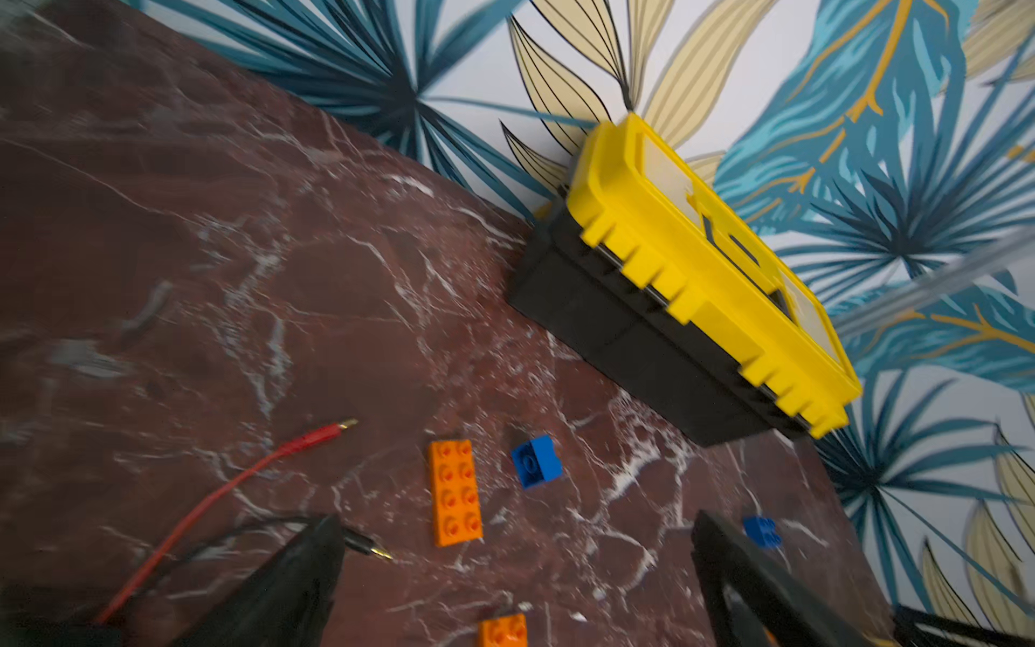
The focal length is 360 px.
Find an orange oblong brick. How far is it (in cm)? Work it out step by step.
Location: (450, 456)
Opposite edges: (431, 495), (476, 489)
Span in the image = sqrt((476 - 431)^2 + (495 - 489)^2) = 45 px
Actual span ≈ 3.2 cm
Distance = focal length * actual span / span in the image = 360 * 3.2 / 45 = 25.6 cm
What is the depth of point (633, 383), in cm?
42.9
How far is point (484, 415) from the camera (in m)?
0.315
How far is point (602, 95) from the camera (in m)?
0.403
